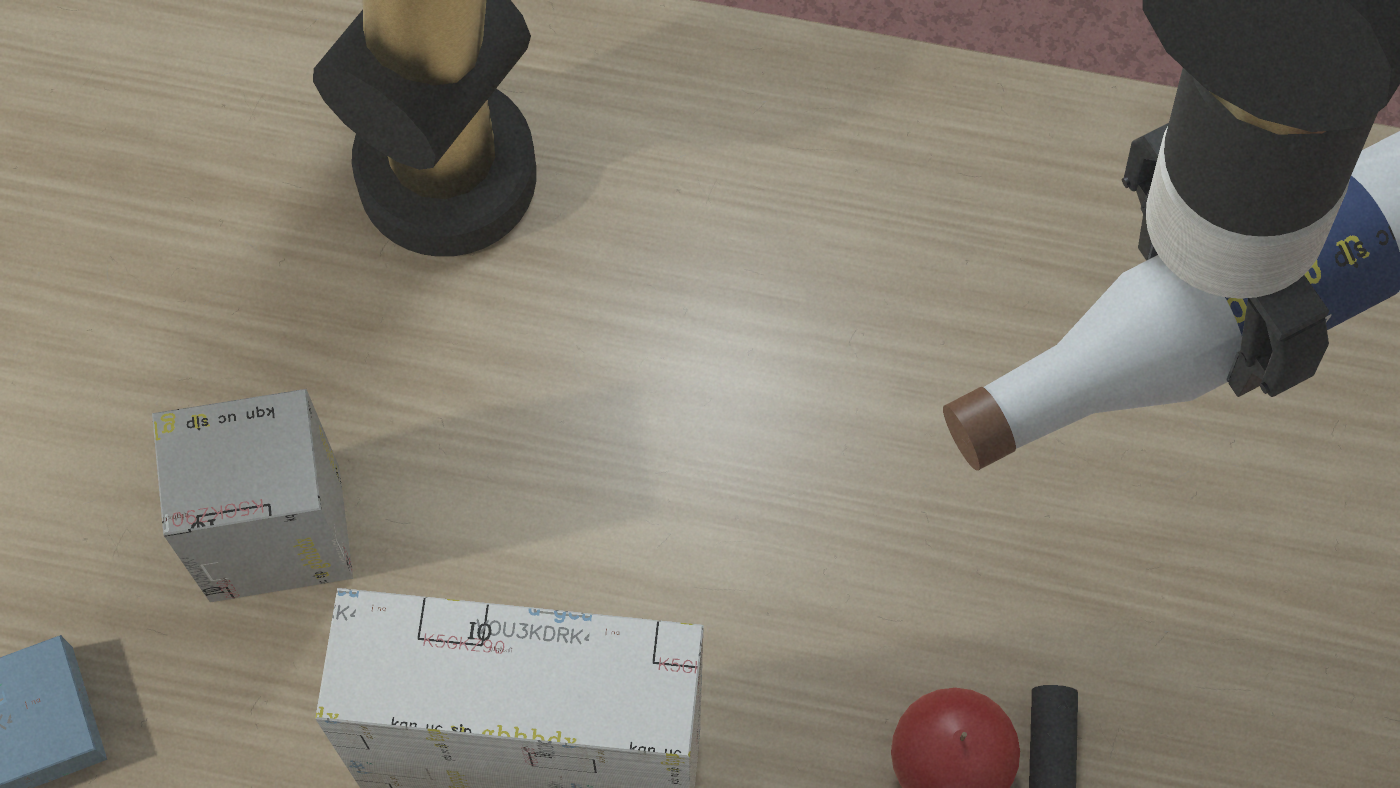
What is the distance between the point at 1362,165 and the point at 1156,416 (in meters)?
0.377

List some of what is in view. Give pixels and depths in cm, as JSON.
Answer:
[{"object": "bottle", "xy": [1178, 329], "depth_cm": 90.4}]

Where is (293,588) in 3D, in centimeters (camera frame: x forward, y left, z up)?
(124.8, 22.5, -10.8)

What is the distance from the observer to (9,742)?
1.189 meters

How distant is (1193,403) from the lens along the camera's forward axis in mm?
1293

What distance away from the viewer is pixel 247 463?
3.762ft

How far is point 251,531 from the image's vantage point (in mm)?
1151

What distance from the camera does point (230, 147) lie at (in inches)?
53.11

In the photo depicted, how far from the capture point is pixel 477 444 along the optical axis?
4.202 feet

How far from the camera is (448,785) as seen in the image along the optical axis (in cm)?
110.6

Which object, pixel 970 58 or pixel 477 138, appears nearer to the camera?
pixel 477 138

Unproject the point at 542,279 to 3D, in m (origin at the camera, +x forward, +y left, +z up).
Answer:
(1.319, 0.092, 0.067)

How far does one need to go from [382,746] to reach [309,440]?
188 mm

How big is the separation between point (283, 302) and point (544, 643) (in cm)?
38.6

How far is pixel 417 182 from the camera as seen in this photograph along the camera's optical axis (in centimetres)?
128.3

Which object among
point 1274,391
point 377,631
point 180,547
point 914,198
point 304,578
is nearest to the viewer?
point 1274,391

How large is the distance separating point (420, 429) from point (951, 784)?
363 mm

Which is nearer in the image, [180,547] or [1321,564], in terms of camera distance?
[180,547]
